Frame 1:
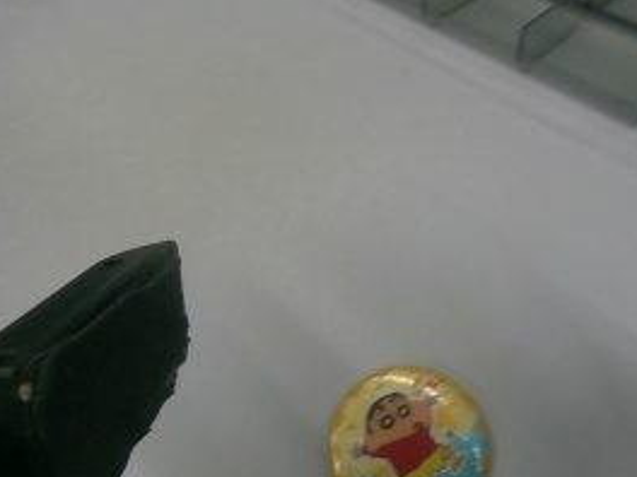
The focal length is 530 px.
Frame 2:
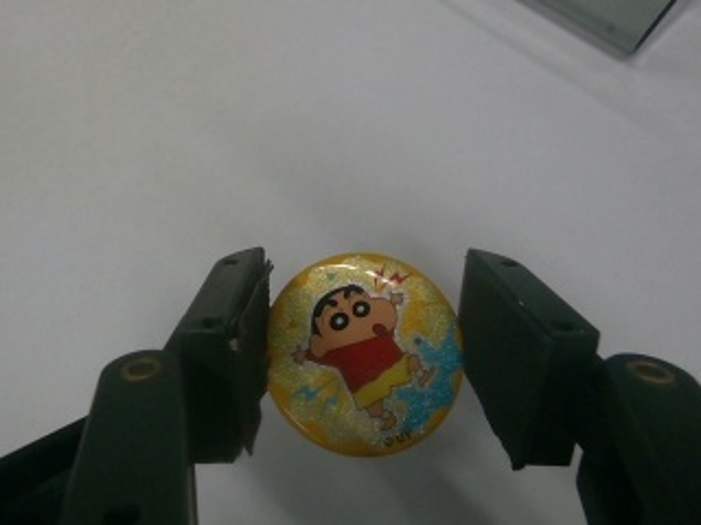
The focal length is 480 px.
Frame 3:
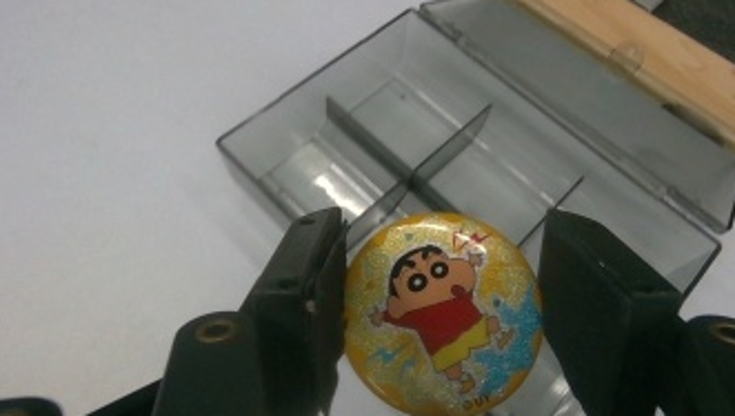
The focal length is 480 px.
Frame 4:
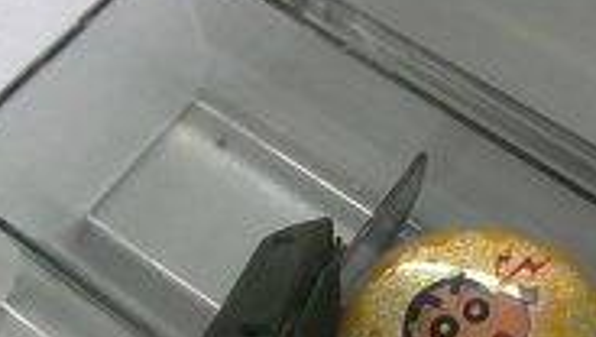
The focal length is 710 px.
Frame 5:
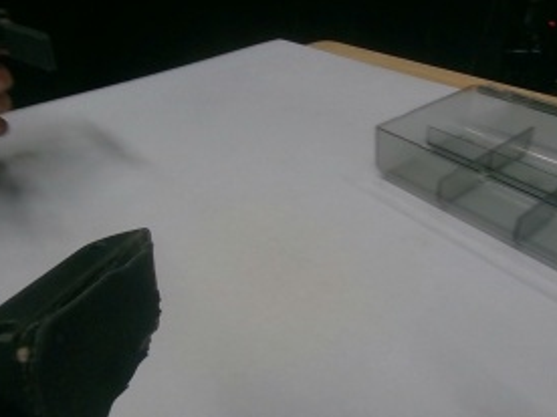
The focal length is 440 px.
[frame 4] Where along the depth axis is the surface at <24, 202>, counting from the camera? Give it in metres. ~0.148 m.
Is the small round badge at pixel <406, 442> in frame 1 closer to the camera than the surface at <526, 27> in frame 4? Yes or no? Yes.
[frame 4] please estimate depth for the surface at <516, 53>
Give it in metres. ~0.179 m.
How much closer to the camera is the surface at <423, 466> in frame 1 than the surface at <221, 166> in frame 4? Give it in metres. 0.029 m.
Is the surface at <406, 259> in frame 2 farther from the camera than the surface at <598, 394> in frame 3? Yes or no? Yes.
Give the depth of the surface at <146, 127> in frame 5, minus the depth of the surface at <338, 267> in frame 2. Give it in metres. 0.373 m.
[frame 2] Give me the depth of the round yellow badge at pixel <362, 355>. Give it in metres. ~0.087 m.
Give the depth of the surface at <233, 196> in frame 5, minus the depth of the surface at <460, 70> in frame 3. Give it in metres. 0.091 m.
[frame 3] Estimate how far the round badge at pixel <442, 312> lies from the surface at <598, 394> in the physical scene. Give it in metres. ~0.028 m.
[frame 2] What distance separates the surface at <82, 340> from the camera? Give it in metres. ~0.136 m.
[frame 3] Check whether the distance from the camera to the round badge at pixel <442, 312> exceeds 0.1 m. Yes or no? No.
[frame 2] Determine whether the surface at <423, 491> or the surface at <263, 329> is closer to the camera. The surface at <263, 329>.
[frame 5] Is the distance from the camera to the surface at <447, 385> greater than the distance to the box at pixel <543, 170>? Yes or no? No.
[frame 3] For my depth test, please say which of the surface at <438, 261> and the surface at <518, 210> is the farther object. The surface at <518, 210>.
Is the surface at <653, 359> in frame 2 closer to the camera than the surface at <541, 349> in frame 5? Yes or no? Yes.
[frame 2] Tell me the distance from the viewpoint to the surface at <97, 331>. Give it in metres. ~0.138 m.
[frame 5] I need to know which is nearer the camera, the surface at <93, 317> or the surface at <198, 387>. The surface at <93, 317>.
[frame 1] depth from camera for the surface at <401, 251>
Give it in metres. ~0.187 m.
